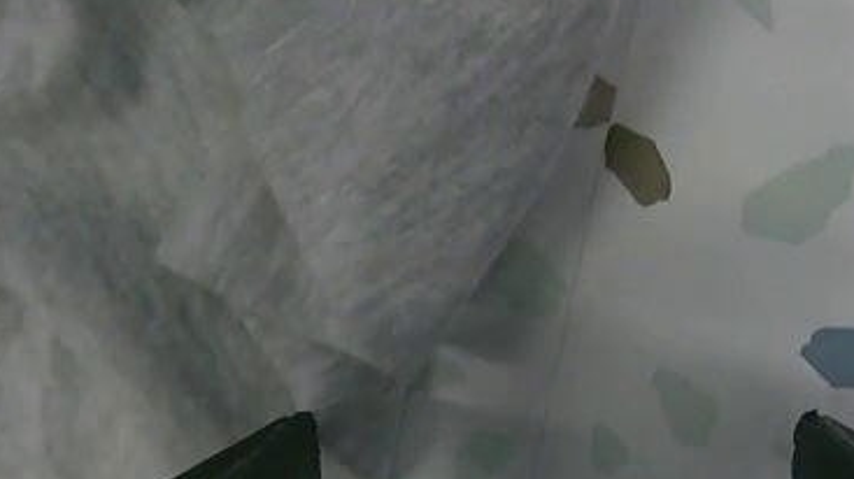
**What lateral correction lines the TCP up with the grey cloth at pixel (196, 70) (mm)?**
left: 59 mm

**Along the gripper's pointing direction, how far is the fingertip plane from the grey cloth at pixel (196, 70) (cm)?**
approximately 4.6 cm

